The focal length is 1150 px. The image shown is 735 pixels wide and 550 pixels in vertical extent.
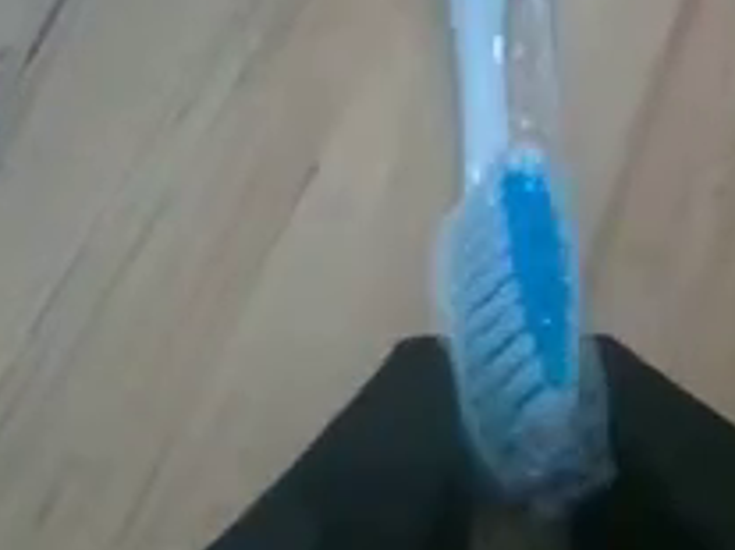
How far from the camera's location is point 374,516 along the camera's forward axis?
0.070 metres

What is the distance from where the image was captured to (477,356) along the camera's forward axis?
100mm

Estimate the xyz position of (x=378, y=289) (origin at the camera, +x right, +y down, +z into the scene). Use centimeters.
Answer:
(0.1, 0.1, 12.2)

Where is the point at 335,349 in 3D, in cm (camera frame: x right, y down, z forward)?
(-0.3, 0.7, 11.9)

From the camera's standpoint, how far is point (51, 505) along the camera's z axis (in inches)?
4.46

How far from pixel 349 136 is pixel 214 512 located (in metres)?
0.045

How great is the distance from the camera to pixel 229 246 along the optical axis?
0.126 meters

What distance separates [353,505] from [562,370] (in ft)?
0.102

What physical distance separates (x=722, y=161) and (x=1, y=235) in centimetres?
8.1

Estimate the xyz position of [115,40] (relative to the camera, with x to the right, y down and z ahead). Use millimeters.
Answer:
(-31, -29, 143)

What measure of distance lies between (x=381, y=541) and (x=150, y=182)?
7.4 centimetres

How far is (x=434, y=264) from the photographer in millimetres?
121

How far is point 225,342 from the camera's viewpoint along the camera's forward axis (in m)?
0.120

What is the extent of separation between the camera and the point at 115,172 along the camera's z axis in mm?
133

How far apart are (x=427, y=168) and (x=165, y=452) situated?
0.136 ft

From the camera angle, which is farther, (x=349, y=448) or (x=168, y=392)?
(x=168, y=392)

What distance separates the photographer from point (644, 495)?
0.076 meters

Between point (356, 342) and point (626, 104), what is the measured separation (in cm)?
4.3

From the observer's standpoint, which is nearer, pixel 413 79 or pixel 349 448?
pixel 349 448

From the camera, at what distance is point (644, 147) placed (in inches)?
5.03
